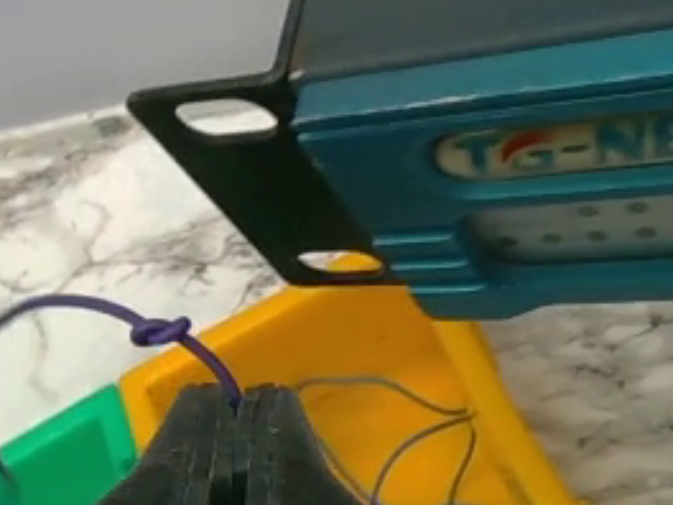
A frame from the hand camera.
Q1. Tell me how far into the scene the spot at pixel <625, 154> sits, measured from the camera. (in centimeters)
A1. It's roughly 9.1 cm from the lens.

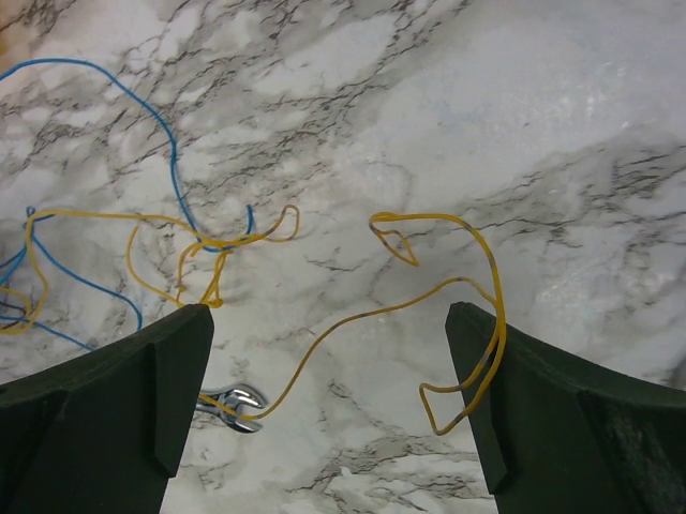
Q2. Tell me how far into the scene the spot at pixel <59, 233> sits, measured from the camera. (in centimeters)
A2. It's roughly 27.1 cm from the lens.

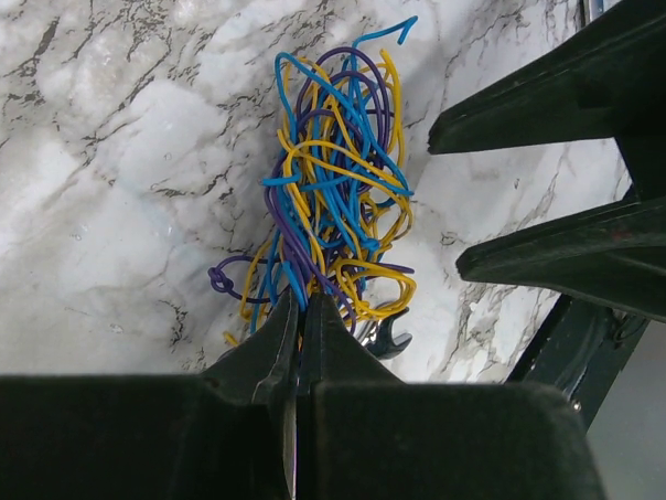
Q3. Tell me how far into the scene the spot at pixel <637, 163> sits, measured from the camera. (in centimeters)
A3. It's roughly 15.8 cm from the lens.

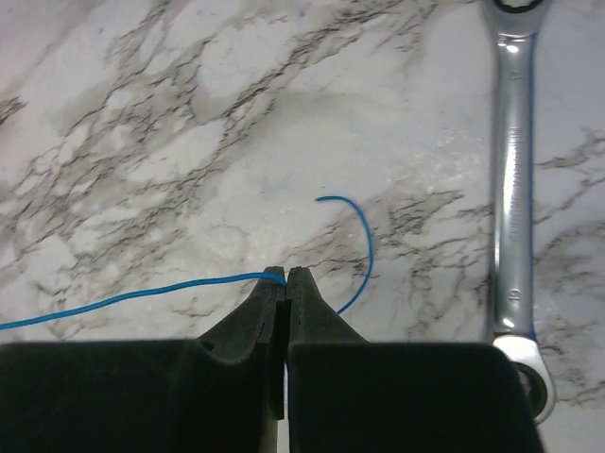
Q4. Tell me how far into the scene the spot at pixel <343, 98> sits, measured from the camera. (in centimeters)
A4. It's roughly 21.3 cm from the lens.

